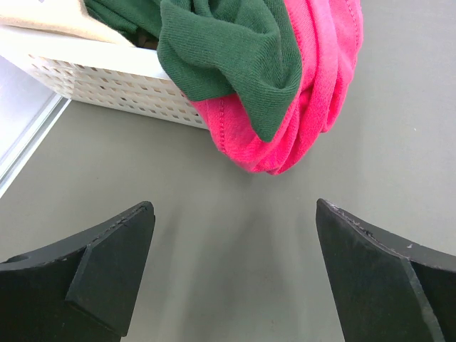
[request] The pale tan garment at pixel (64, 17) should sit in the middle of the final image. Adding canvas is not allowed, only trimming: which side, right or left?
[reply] Right
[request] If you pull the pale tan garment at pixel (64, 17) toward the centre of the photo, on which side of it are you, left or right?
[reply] Right
